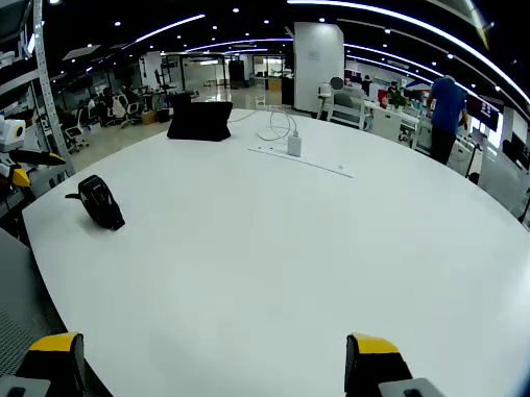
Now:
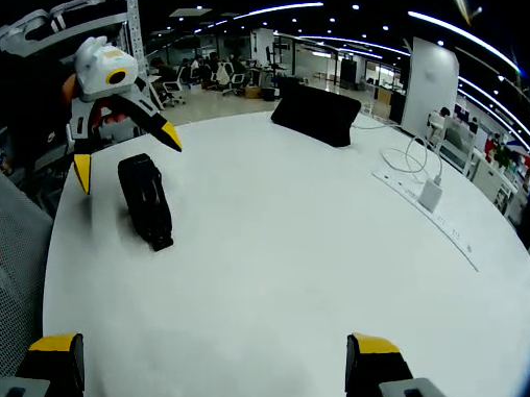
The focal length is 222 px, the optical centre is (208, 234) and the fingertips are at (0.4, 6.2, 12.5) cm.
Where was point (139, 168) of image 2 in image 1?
[93, 183]
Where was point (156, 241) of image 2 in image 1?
[115, 224]
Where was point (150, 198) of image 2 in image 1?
[105, 198]
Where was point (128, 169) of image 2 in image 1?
[86, 186]
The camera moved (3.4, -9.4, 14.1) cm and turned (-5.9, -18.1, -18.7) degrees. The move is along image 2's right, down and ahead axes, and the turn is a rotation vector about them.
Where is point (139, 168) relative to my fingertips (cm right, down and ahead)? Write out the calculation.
Match in image 1: (93, 183)
Lens distortion: too large to triangulate
Depth by eye ≈ 22.2 cm
Right of the camera ≈ -7.4 cm
Down from the camera ≈ -7.1 cm
Offset = (right, down, depth) − fingertips = (-7.4, -7.1, 22.2) − (0.4, 6.2, 12.5) = (-7.8, -13.3, 9.7) cm
Between the fingers? no
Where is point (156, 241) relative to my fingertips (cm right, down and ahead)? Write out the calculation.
Match in image 1: (115, 224)
Lens distortion: too large to triangulate
Depth by eye ≈ 24.3 cm
Right of the camera = (x − centre x) × depth / focal length = (156 − 208) × 24.3 / 222 = -5.7 cm
Down from the camera = (y − centre y) × depth / focal length = (241 − 234) × 24.3 / 222 = 0.8 cm
Offset = (right, down, depth) − fingertips = (-5.7, 0.8, 24.3) − (0.4, 6.2, 12.5) = (-6.1, -5.4, 11.8) cm
Between the fingers? no
